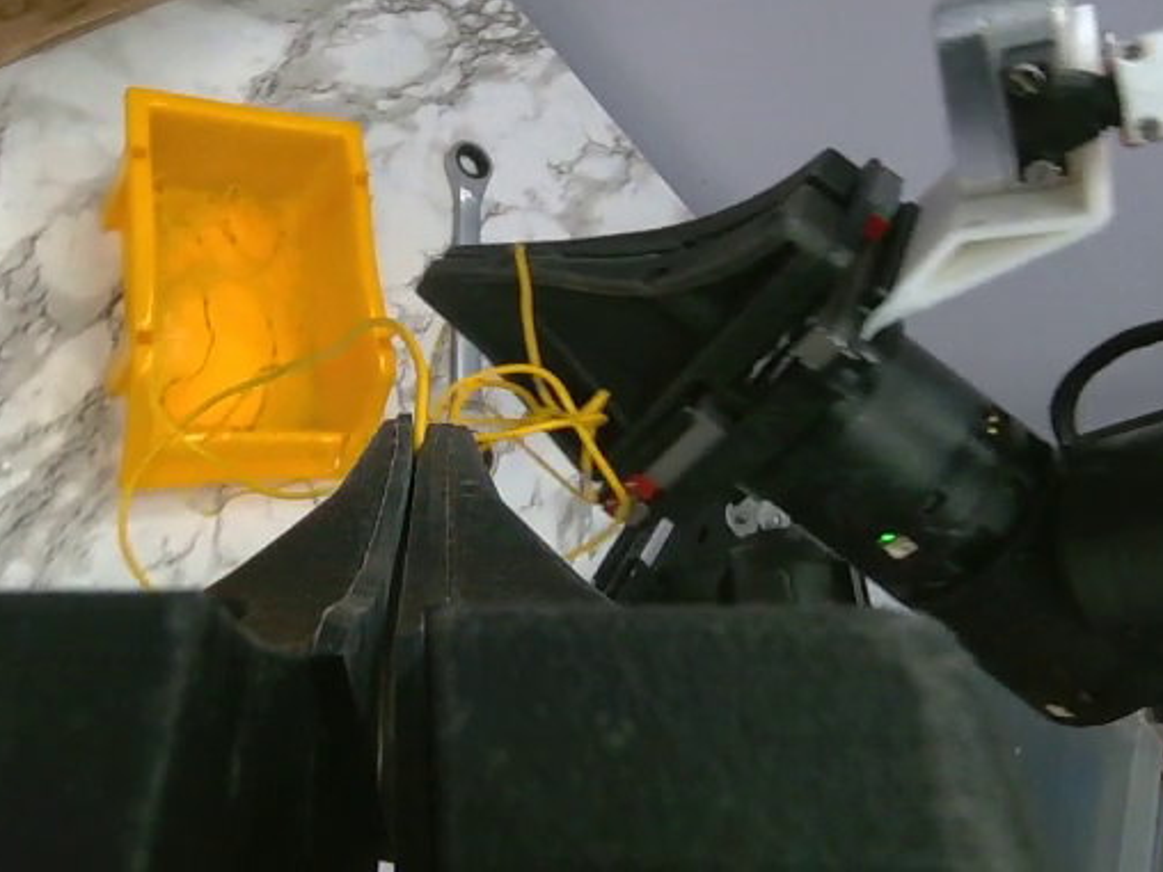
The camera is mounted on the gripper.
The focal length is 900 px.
1. 7 centimeters wide hole, the adjoining yellow bin near (239, 207) pass or not
Write 1 for yes and 0 for no.
0
2. Whats the length of the adjoining yellow bin near (239, 207)
Answer in cm. Answer in a sentence.
It's about 18.1 centimeters long.
3. Which is at less depth: the small silver wrench near (468, 163) or the adjoining yellow bin near (239, 207)? Answer in a sentence.
That's the adjoining yellow bin.
